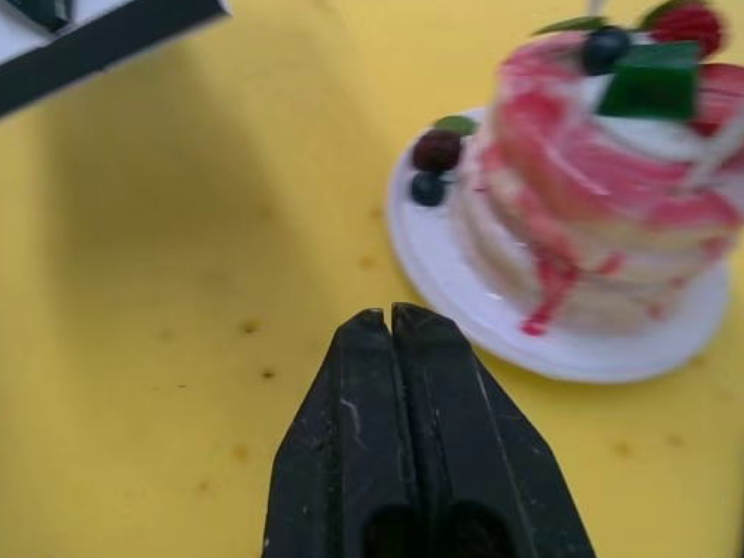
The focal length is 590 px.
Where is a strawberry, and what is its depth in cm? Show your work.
Location: (686, 17)
Edges: (652, 9), (724, 33)
Apparent span = √((724 - 652)² + (33 - 9)²) = 76 px
True span ≈ 1.9 cm
Distance = focal length · true span / apparent span = 590 · 1.9 / 76 = 14.8 cm
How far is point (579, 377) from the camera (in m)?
0.178
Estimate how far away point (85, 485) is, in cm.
15.8
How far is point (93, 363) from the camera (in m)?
0.178
